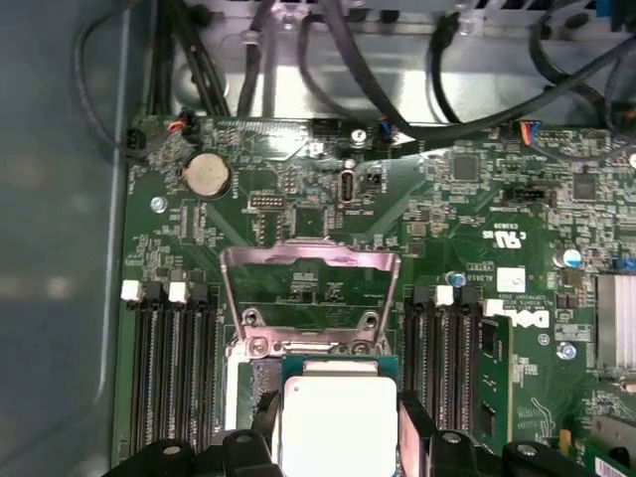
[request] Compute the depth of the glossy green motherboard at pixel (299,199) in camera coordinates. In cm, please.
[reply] 18.9 cm
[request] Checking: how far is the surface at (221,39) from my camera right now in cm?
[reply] 21.1 cm
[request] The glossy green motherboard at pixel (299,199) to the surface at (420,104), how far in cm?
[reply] 8.2 cm
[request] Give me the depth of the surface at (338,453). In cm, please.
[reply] 14.4 cm
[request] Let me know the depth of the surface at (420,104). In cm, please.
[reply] 20.5 cm
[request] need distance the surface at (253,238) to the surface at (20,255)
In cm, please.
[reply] 9.0 cm
